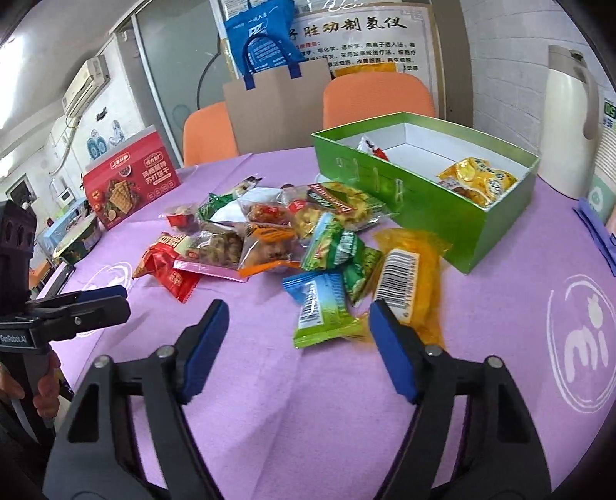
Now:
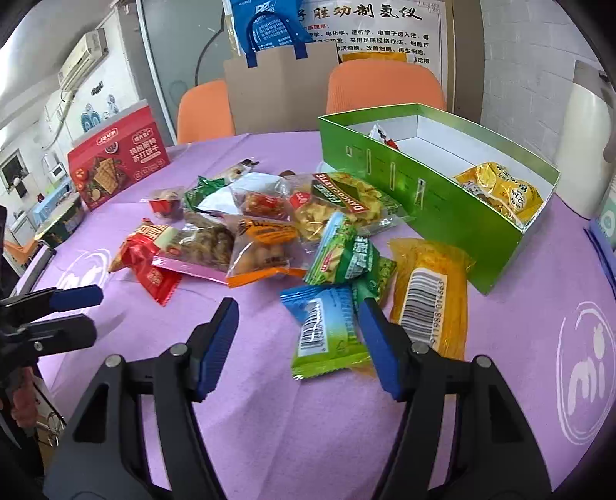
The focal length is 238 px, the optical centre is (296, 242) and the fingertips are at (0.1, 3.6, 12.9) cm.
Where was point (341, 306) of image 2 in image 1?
[332, 286]
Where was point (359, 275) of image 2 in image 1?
[346, 260]
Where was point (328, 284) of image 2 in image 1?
[321, 269]
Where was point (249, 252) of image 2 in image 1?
[256, 249]
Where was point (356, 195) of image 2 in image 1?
[345, 199]
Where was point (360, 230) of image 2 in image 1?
[348, 227]
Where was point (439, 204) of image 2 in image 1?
[417, 200]
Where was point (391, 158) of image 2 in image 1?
[373, 164]
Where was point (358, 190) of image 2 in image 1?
[347, 194]
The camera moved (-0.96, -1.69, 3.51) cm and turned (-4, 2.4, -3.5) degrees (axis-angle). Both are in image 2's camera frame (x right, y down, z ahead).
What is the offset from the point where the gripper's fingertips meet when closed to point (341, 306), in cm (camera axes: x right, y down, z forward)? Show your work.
Same point in image 1: (332, 286)
Lens distortion: small
Corrected for the turn = (332, 286) rotated by (4, -2.4, 3.5) degrees = (319, 271)
Parallax in y = 271 - 306 = -35 px
Pixels from centre = 271 - 242 = 29 px
Depth = (focal length * move down - pixels from centre * move ahead) / parallax = (238 * (-1.69) - 29 * 3.51) / (-35) = (-402.22 - 101.79) / (-35) = -504.01 / (-35) = 14.4 cm
Right of the camera = (x - centre x) * depth / focal length = (341 - 296) * 14.4 / 238 = 2.7 cm
Down from the camera = (y - centre y) * depth / focal length = (306 - 242) * 14.4 / 238 = 3.9 cm
Offset = (right, down, depth) - fingertips = (2.7, 3.9, 14.4) - (0.1, 3.6, 12.9) = (2.6, 0.3, 1.5) cm
Between the fingers? maybe
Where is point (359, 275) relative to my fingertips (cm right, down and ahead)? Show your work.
Same point in image 1: (346, 260)
Lens distortion: small
Corrected for the turn = (346, 260) rotated by (4, -2.4, 3.5) degrees = (335, 246)
Parallax in y = 246 - 275 = -29 px
Pixels from centre = 246 - 242 = 4 px
Depth = (focal length * move down - pixels from centre * move ahead) / parallax = (238 * (-1.69) - 4 * 3.51) / (-29) = (-402.22 - 14.04) / (-29) = -416.26 / (-29) = 14.4 cm
Right of the camera ≈ 3.9 cm
Down from the camera ≈ 2.1 cm
Offset = (right, down, depth) - fingertips = (3.9, 2.1, 14.4) - (0.1, 3.6, 12.9) = (3.8, -1.5, 1.5) cm
Between the fingers? no
